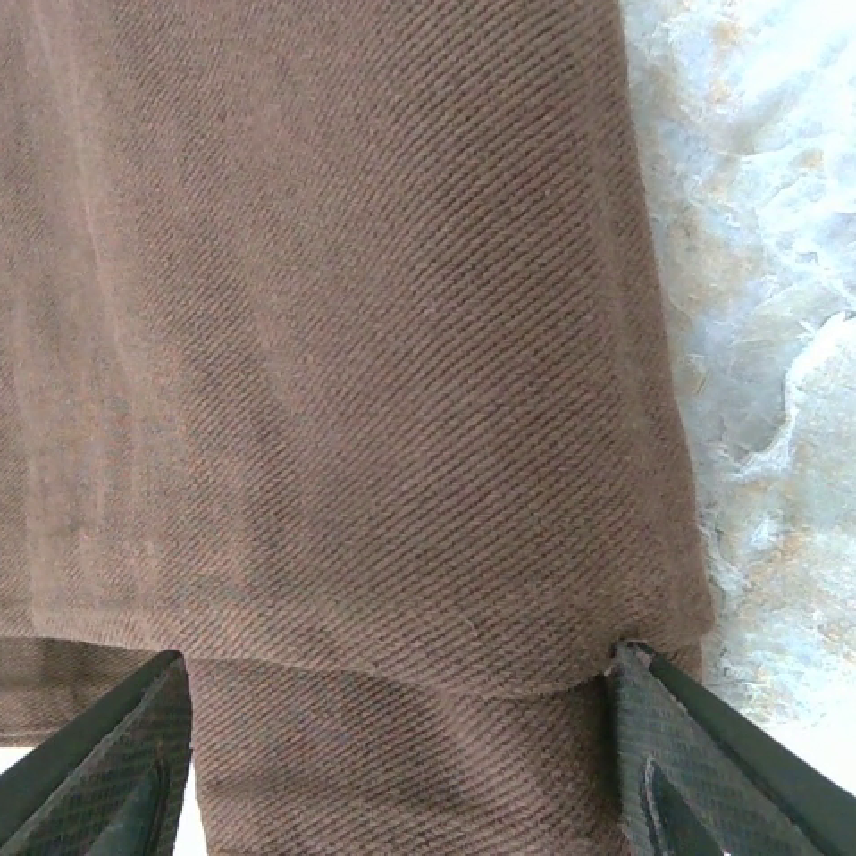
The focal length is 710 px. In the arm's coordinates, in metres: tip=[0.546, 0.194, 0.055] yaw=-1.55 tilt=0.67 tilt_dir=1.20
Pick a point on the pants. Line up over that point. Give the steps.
Pants: pixel (254, 318)
Going straight down, the gripper lands at: (428, 665)
Offset right in the picture: about -0.041 m
Offset up in the picture: about 0.047 m
Picture right, in the arm's axes = (cos(yaw), sin(yaw)) = (cos(-1.55), sin(-1.55)) = (0.021, -1.000)
Picture up, in the arm's axes = (-sin(yaw), cos(yaw)) = (1.000, 0.021)
Move = offset right * picture right + offset up * picture up = -0.041 * (0.021, -1.000) + 0.047 * (1.000, 0.021) = (0.046, 0.042) m
Target = tip + move = (0.546, 0.194) + (0.046, 0.042) = (0.592, 0.236) m
Distance to move = sqrt(0.046^2 + 0.042^2) = 0.062 m
Lined up before the move (within 0.02 m)? 0.062 >= 0.02, so no
